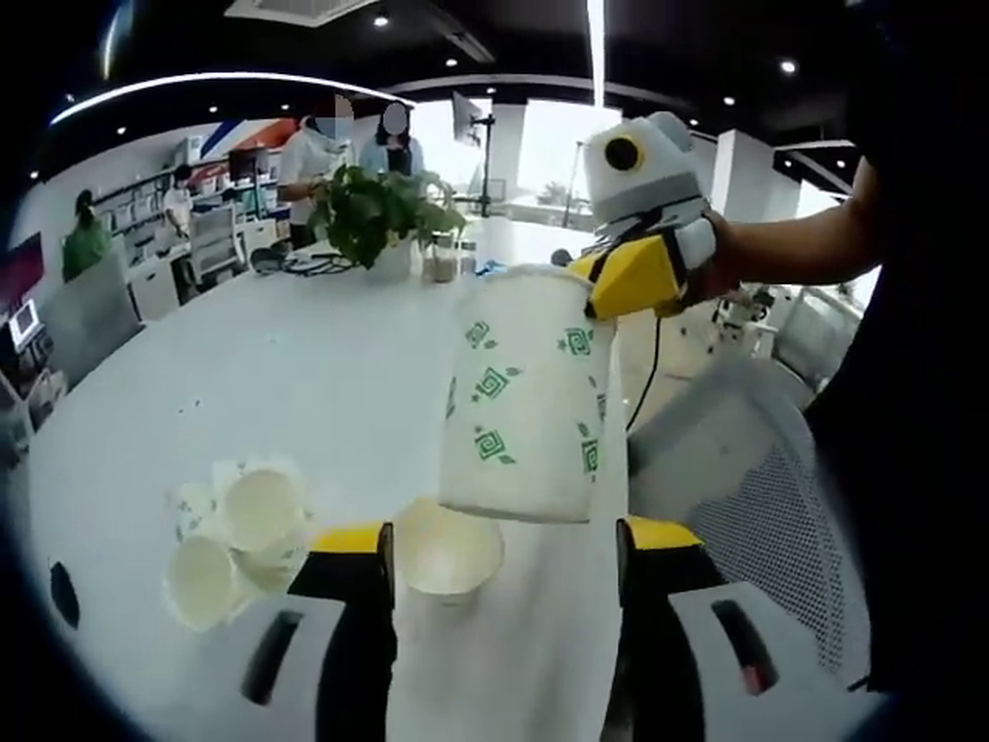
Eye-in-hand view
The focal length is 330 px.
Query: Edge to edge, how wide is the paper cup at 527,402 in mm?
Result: ~55 mm
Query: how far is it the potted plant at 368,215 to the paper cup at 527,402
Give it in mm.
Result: ~678 mm
